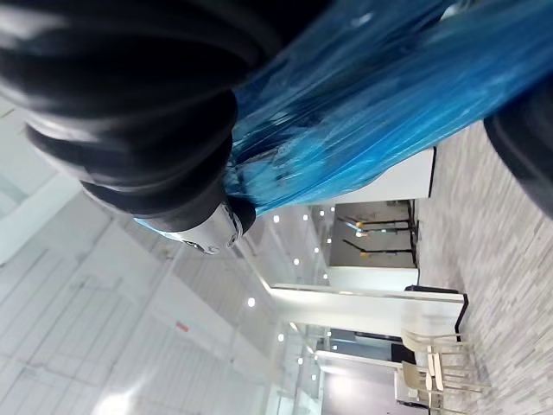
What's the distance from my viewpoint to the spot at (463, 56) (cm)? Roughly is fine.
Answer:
7
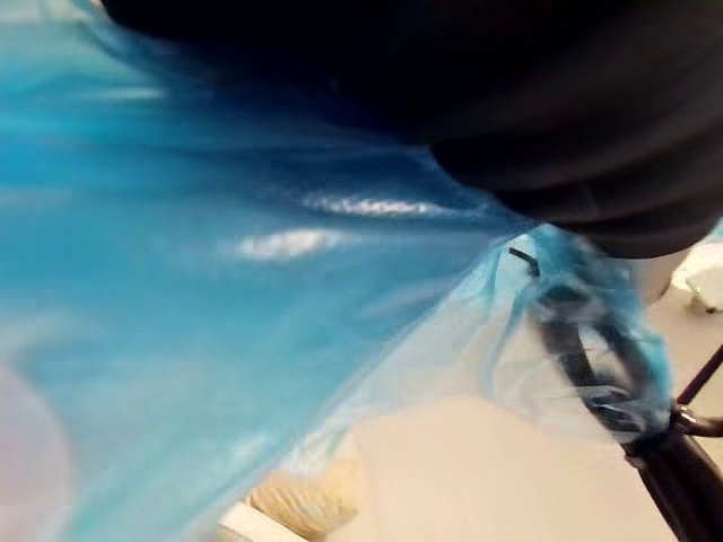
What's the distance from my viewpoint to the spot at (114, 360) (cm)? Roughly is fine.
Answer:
15
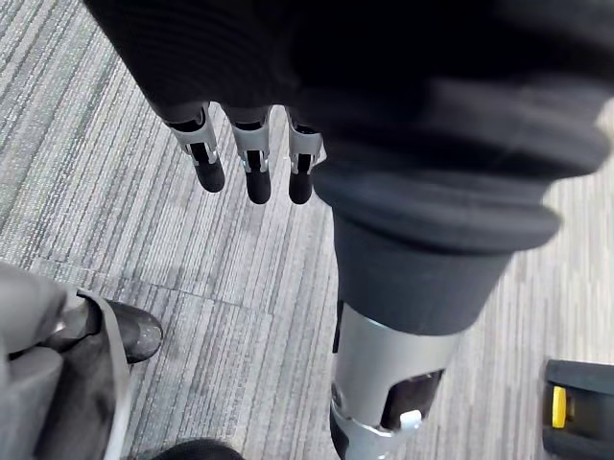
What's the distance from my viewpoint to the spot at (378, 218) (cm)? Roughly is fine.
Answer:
6
